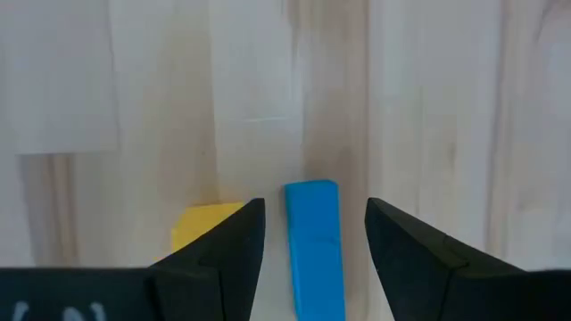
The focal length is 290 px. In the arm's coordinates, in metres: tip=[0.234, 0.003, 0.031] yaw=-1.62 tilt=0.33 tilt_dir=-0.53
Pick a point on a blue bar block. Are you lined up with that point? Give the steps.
Blue bar block: pixel (314, 245)
Going straight down, the gripper lands at: (303, 197)
Error right in the picture ≈ 0.006 m
Error up in the picture ≈ -0.024 m
Picture right, in the arm's axes = (cos(yaw), sin(yaw)) = (cos(-1.62), sin(-1.62)) = (-0.049, -0.999)
Picture up, in the arm's axes = (-sin(yaw), cos(yaw)) = (0.999, -0.049)
Move = error right × picture right + error up × picture up = 0.006 × (-0.049, -0.999) + (-0.024) × (0.999, -0.049) = (-0.024, -0.005) m
Goal = tip + move = (0.234, 0.003) + (-0.024, -0.005) = (0.210, -0.002) m
Length of the move = √((-0.024)² + (-0.005)²) = 0.025 m
Lined up (within 0.02 m)? 0.025 ≥ 0.02, so no
